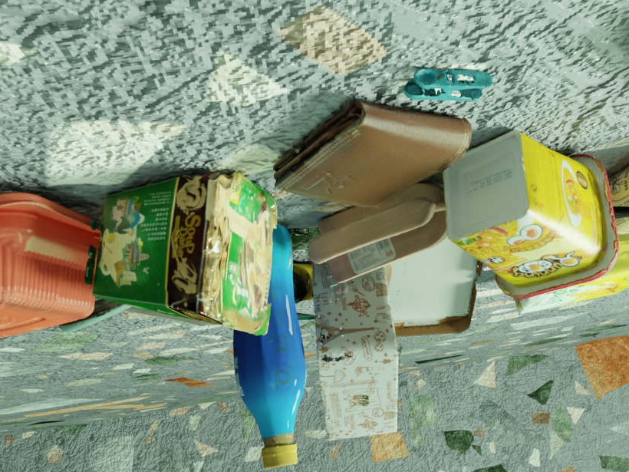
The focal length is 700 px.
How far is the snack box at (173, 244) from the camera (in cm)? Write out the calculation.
Edge pixels: (96, 252), (273, 252)
Real span ≈ 13.9 cm
Apparent span = 273 - 96 = 177 px
Depth = focal length × real span / apparent span = 700 × 13.9 / 177 = 55.0 cm
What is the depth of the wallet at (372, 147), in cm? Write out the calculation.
Edge pixels: (276, 186), (470, 127)
Real span ≈ 14.7 cm
Apparent span = √((470 - 276)² + (186 - 127)²) = 203 px
Depth = focal length × real span / apparent span = 700 × 14.7 / 203 = 50.7 cm
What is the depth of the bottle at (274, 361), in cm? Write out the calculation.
Edge pixels: (272, 251), (295, 455)
Real span ≈ 18.8 cm
Apparent span = √((295 - 272)² + (455 - 251)²) = 205 px
Depth = focal length × real span / apparent span = 700 × 18.8 / 205 = 64.2 cm
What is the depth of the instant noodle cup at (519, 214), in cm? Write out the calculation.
Edge pixels: (447, 219), (614, 219)
Real span ≈ 13.9 cm
Apparent span = 614 - 447 = 167 px
Depth = focal length × real span / apparent span = 700 × 13.9 / 167 = 58.3 cm
